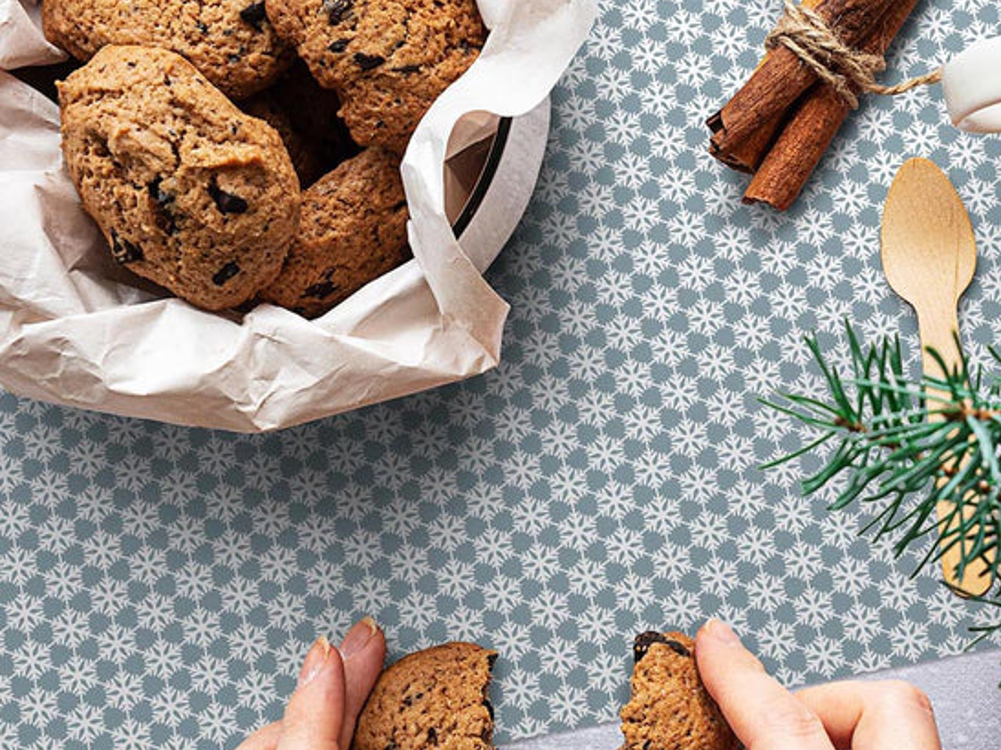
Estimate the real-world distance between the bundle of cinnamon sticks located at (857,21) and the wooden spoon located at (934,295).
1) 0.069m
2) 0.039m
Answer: 1
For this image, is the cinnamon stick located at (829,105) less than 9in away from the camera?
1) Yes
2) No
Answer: 2
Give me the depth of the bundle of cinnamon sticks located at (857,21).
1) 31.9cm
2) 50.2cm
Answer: 2
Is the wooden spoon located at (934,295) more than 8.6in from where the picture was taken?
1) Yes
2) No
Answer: 1
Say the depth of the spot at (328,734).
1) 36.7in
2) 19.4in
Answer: 2
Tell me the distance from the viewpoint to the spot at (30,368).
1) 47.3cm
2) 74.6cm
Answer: 1
